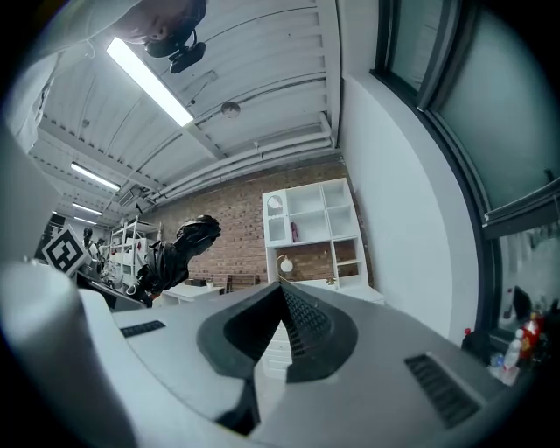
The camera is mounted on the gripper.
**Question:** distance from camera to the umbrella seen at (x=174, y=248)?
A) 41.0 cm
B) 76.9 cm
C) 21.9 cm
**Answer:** C

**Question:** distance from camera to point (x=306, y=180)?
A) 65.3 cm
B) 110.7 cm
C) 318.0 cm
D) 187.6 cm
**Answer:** D

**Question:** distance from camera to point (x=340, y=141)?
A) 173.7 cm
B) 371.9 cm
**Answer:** A

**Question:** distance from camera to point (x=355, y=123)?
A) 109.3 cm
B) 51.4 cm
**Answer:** A

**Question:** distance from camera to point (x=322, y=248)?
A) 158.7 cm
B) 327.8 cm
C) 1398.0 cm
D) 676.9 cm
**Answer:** A

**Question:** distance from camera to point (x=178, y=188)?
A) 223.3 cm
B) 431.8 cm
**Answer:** A

